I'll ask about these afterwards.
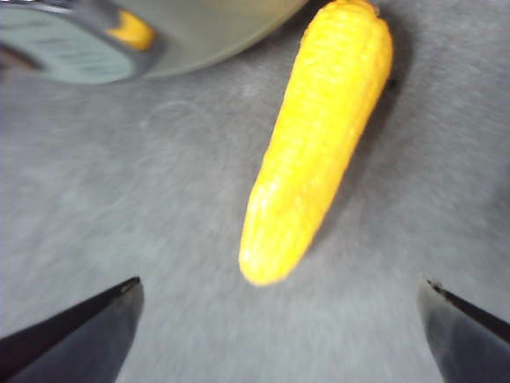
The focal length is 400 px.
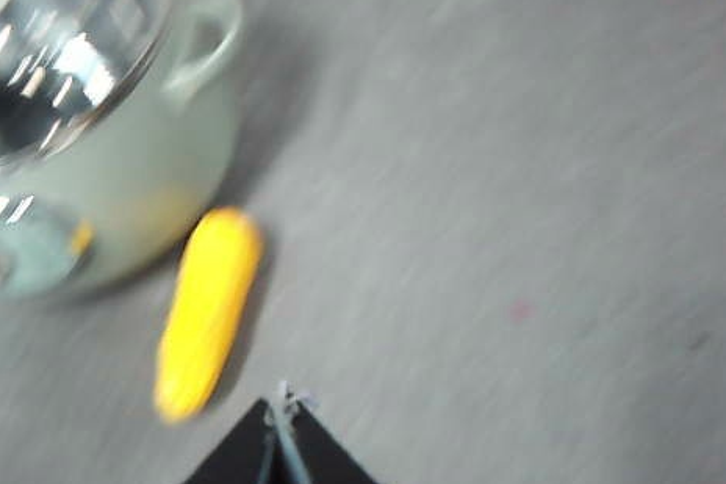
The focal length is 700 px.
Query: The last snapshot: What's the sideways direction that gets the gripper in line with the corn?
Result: Left
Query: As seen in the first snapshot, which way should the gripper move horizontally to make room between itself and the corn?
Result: Left
